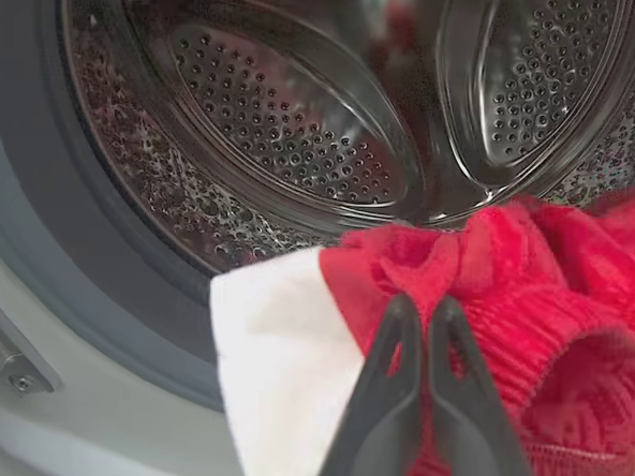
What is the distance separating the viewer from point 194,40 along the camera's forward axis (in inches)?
22.12

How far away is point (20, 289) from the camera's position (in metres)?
0.269

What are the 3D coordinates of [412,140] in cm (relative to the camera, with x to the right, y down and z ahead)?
(10.5, -10.7, 57.4)

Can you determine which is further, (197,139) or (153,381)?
(197,139)

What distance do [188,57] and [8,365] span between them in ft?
1.244

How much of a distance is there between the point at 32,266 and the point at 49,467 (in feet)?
0.480

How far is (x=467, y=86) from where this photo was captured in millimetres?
539

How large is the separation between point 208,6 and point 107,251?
357mm

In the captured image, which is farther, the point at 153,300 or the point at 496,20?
the point at 496,20

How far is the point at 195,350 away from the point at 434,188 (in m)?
0.382

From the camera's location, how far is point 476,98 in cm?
54.4

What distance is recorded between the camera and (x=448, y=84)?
54.0 cm

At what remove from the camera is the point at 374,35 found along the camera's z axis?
525 millimetres

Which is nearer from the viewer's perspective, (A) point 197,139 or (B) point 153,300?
(B) point 153,300

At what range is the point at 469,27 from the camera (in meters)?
0.509

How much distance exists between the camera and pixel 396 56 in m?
0.532

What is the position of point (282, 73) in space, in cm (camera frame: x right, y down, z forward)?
(-3.4, -17.2, 56.8)

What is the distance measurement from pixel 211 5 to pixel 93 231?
1.143ft

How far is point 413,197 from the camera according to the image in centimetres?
60.2

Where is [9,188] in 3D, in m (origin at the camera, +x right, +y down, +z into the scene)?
(-0.125, -0.020, 0.240)

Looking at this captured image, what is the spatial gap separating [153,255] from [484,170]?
0.402 m
